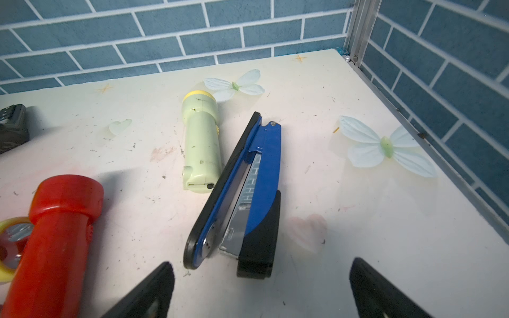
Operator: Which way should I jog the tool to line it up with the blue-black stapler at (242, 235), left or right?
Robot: left
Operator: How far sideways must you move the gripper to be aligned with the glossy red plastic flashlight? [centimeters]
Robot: 14 left
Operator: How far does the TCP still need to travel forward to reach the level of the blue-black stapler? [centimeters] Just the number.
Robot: 3
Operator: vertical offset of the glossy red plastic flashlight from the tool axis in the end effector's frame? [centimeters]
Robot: 3 down
